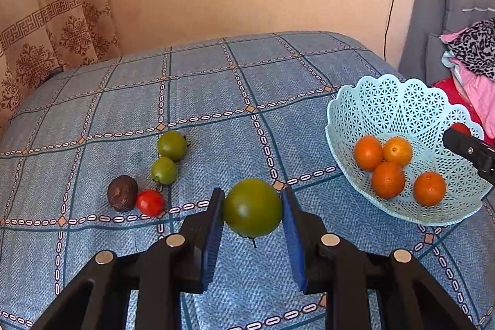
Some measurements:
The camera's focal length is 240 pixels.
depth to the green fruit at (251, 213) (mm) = 105
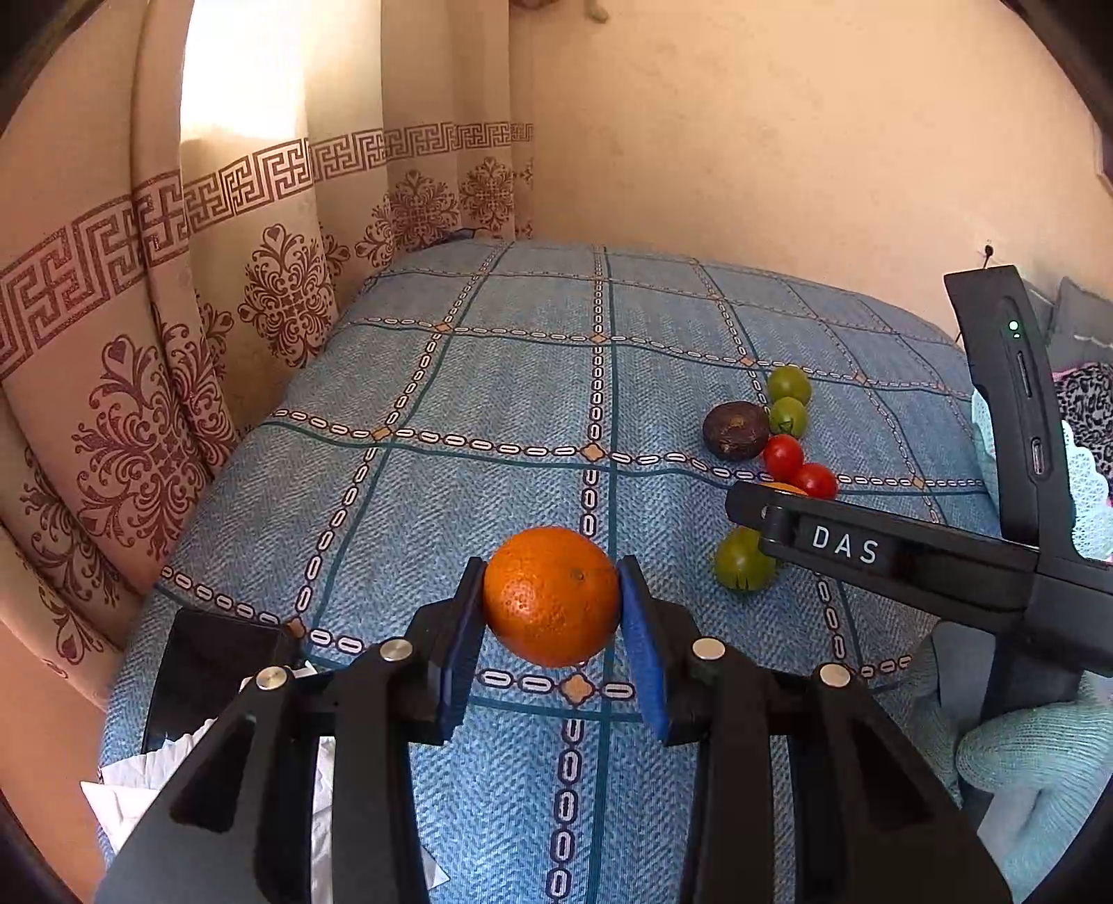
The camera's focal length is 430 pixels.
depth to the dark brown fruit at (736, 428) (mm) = 236
